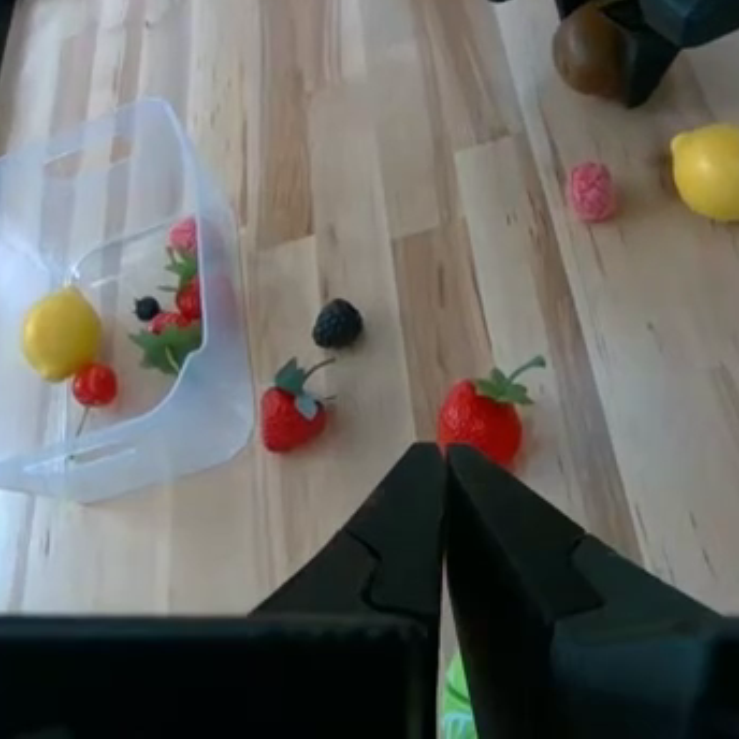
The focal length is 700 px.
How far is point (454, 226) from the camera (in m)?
0.372
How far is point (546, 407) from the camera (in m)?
0.315
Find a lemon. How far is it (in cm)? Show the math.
Location: (725, 160)
Edges: (727, 125), (727, 220)
Span in pixels = 220 - 125 = 95 px
Actual span ≈ 4.2 cm
Depth = focal length * actual span / span in pixels = 700 * 4.2 / 95 = 30.9 cm
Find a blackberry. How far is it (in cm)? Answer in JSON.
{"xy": [338, 327], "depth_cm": 35.0}
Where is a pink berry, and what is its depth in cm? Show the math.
Location: (591, 192)
Edges: (584, 165), (598, 219)
Span in pixels = sqrt((598 - 584)^2 + (219 - 165)^2) = 56 px
Actual span ≈ 2.8 cm
Depth = focal length * actual span / span in pixels = 700 * 2.8 / 56 = 35.0 cm
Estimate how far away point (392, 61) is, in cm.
44.0
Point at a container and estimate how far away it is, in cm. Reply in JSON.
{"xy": [71, 209], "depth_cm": 47.0}
